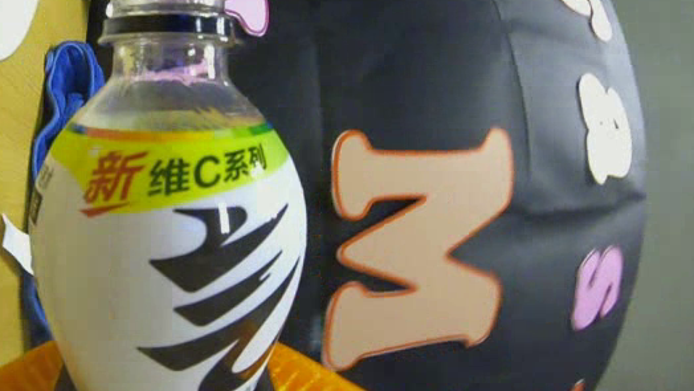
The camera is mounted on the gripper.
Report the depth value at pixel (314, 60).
607 mm
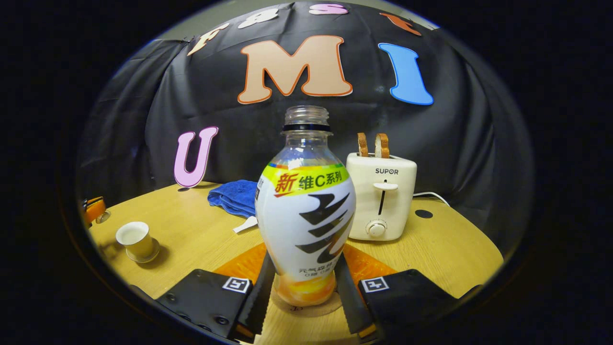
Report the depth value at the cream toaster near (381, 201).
245 mm
